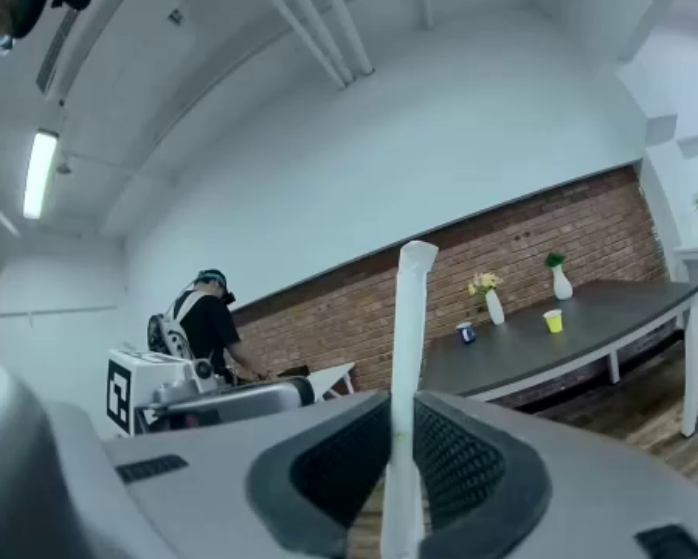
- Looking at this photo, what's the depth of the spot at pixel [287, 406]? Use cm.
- Depth: 15.0 centimeters.
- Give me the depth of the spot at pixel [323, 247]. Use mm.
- That's 1610 millimeters.
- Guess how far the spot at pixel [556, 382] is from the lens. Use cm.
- Estimated at 111.4 centimeters.
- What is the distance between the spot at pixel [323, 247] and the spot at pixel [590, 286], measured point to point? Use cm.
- Roughly 175.4 centimeters in a straight line.
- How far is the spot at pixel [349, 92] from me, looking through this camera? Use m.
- Looks like 1.542 meters.
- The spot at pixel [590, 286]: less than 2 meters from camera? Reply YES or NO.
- YES
